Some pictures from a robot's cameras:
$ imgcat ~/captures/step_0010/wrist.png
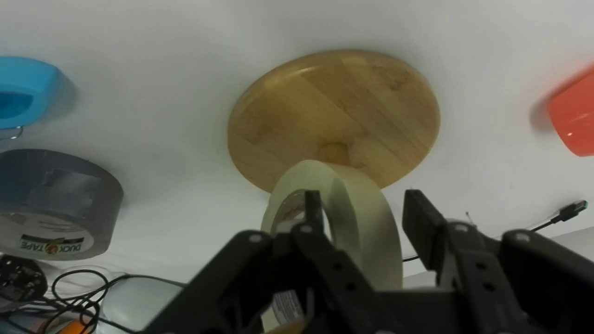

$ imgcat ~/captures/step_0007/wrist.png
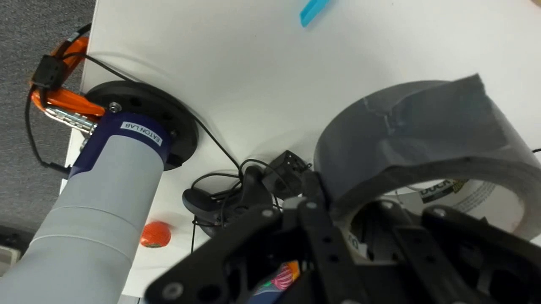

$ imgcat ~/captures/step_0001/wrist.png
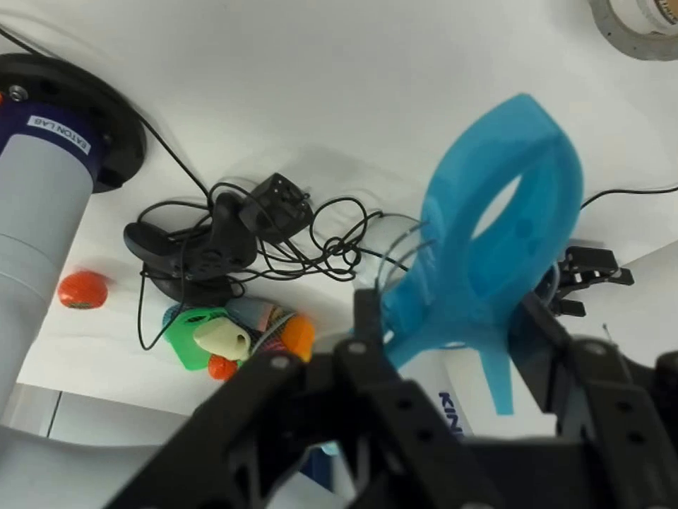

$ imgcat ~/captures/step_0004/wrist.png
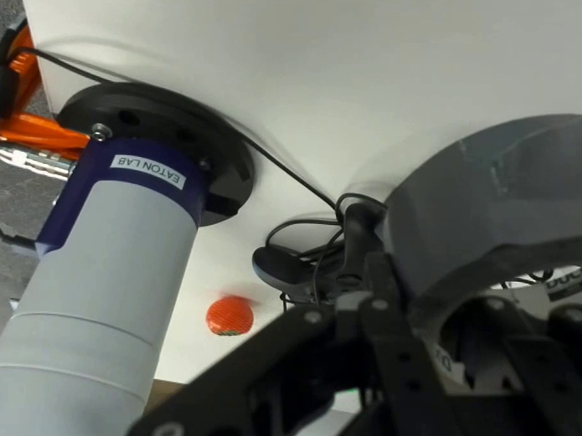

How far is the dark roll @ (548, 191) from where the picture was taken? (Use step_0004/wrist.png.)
114mm
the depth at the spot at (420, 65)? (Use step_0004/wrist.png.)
300mm
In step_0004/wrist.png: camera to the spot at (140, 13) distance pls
294mm
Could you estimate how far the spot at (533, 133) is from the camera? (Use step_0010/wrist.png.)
303mm
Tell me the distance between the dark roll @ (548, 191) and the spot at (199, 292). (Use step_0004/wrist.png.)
572mm
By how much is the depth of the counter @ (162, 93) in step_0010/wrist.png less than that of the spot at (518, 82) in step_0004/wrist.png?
71mm
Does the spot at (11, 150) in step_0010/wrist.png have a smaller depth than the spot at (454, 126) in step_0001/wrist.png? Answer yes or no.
yes
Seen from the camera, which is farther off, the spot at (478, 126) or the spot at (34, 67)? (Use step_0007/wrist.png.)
the spot at (34, 67)
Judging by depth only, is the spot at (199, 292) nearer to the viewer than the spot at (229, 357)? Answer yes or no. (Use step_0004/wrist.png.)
no
